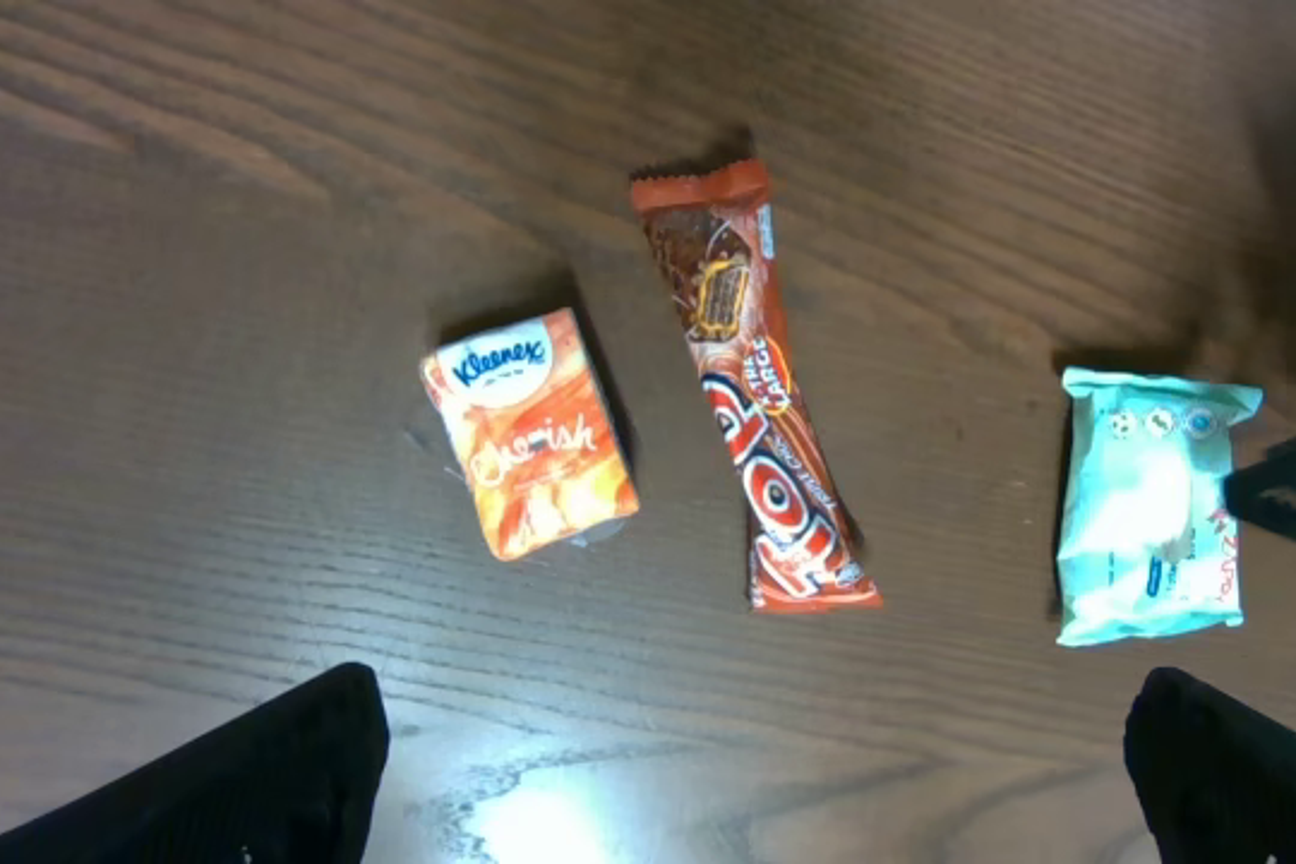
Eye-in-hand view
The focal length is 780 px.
**To end up at the packet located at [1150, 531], should the small orange tissue pack be nudged left or right?
(A) right
(B) left**
(A)

**In this photo, with respect to the long orange-brown snack bar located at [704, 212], does the packet appear left or right?
(A) right
(B) left**
(A)

**With respect to the image's vertical axis, is the long orange-brown snack bar displaced down or up from the packet?
(A) down
(B) up**
(B)

**Quick one: the small orange tissue pack wider than 100 millimeters?
(A) Yes
(B) No**
(B)

**Looking from the long orange-brown snack bar in the image, is the small orange tissue pack up or down?
(A) down
(B) up**
(A)

